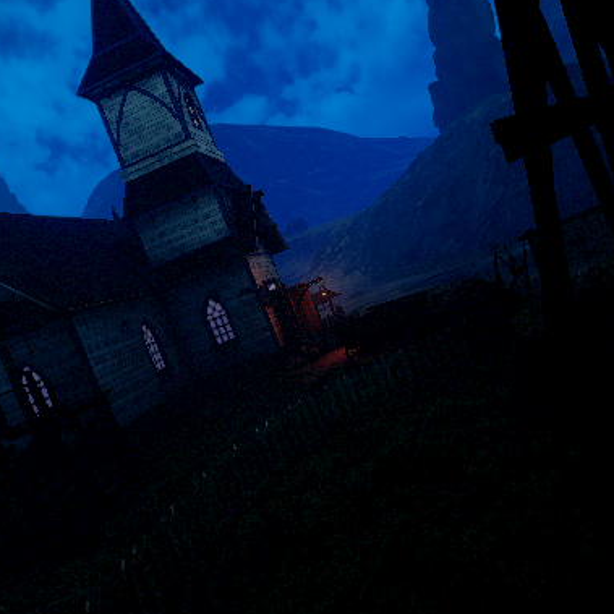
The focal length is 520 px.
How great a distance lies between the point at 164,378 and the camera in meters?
19.5

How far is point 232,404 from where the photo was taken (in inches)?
704

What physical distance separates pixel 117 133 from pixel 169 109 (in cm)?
245

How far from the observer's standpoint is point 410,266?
53.4 meters

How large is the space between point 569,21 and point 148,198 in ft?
64.5

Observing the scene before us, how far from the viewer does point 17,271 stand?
53.2ft

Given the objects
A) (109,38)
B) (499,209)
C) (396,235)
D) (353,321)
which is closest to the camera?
(353,321)

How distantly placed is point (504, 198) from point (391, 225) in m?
19.9

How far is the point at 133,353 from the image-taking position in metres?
18.4

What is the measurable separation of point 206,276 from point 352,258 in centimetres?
4473

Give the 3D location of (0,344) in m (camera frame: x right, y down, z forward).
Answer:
(-6.53, 0.79, 11.31)

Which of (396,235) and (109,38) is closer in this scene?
(109,38)

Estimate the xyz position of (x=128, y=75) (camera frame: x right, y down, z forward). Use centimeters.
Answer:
(-711, -932, 2094)

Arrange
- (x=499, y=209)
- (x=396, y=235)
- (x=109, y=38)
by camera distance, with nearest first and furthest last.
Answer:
(x=109, y=38)
(x=499, y=209)
(x=396, y=235)

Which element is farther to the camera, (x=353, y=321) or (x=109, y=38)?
(x=109, y=38)

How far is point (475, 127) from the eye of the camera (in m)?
56.5

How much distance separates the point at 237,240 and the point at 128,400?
7.26 m

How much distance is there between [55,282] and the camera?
1660 cm

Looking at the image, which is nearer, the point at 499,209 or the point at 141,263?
the point at 141,263

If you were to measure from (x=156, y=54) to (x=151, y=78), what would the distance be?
0.98 m

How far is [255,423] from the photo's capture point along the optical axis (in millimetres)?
14561

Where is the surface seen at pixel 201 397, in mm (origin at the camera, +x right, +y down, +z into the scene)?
(-4368, 3802, 21962)

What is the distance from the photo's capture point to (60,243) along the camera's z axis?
69.3ft
